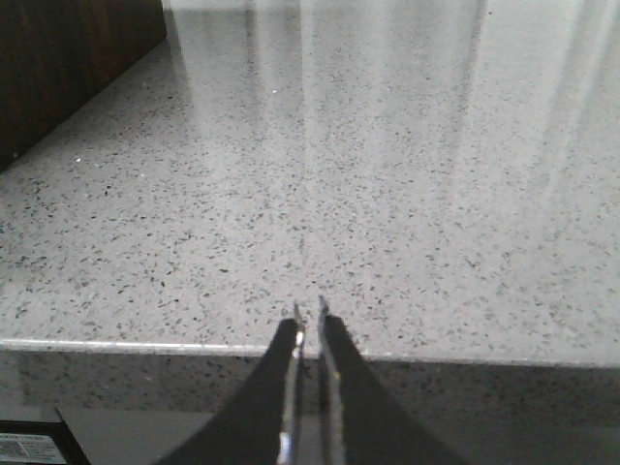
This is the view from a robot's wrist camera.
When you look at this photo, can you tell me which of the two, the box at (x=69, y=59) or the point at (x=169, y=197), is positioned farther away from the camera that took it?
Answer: box at (x=69, y=59)
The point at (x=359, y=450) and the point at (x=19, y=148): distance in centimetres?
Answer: 28.6
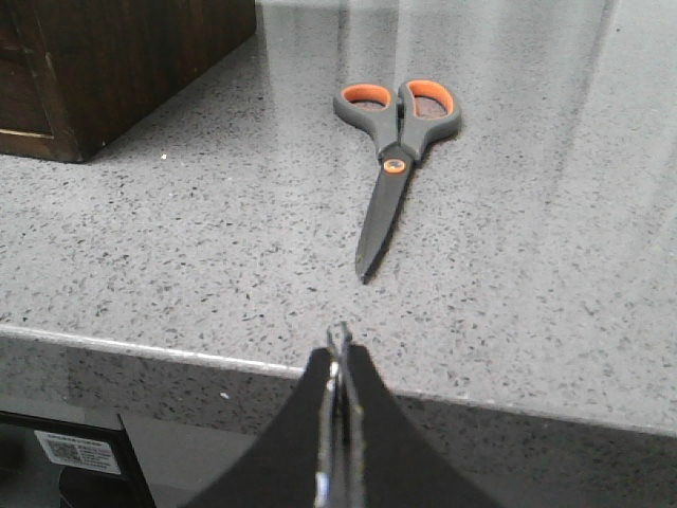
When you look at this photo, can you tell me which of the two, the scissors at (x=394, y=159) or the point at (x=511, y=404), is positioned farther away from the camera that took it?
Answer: scissors at (x=394, y=159)
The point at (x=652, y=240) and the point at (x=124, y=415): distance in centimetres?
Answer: 23.6
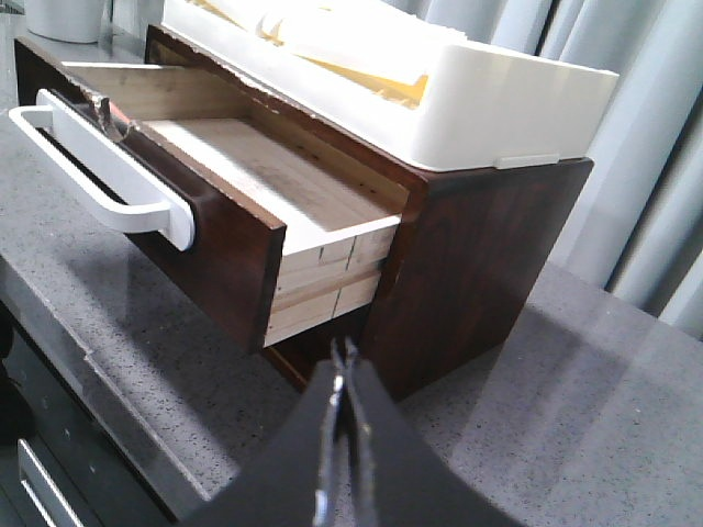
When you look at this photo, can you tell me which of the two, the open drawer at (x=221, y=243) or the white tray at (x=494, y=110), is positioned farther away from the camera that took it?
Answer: white tray
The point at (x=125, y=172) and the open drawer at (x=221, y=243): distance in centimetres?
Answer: 8.0
